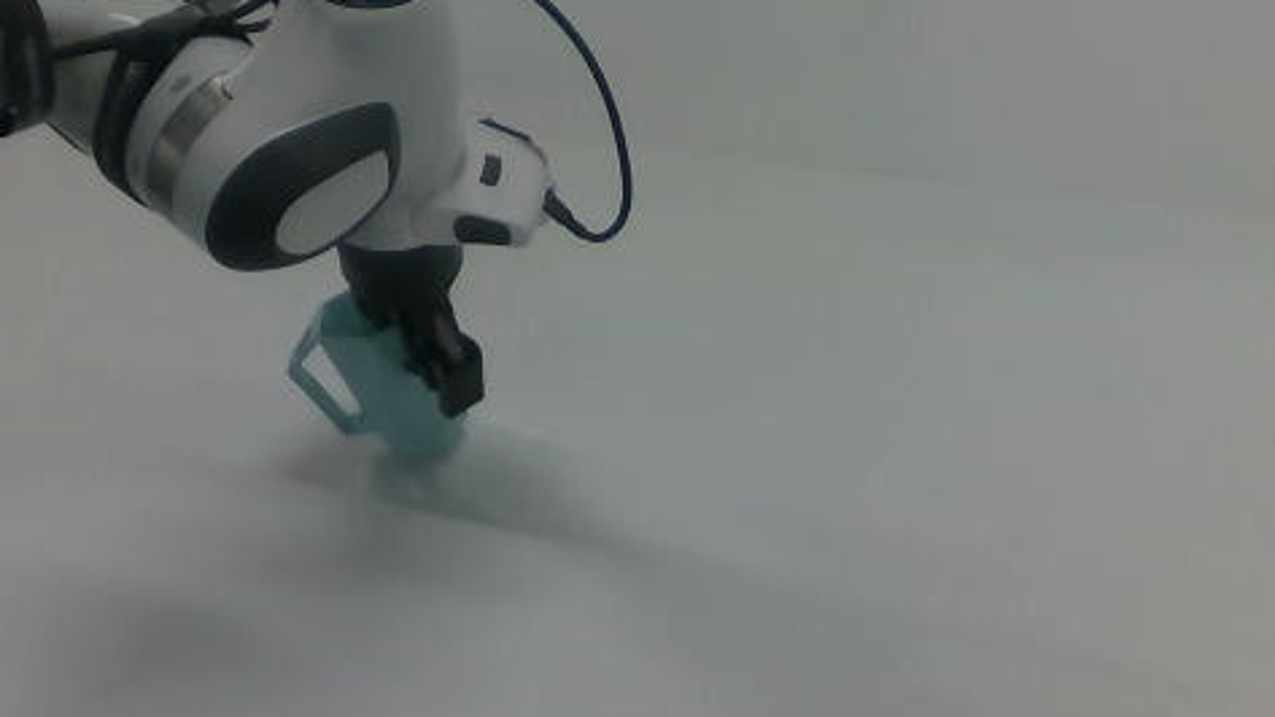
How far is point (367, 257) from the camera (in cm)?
92.6
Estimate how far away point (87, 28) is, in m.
0.799
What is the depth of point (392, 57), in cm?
80.0
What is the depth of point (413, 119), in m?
0.835
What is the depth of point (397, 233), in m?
0.897
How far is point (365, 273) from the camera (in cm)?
94.2
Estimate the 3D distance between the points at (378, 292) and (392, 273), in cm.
2.2
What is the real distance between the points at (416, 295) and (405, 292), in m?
0.007
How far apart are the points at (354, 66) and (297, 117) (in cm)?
3.7
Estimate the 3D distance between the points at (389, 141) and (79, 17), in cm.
16.0
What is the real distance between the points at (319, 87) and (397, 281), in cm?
18.5
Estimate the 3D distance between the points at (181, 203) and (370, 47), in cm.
11.7
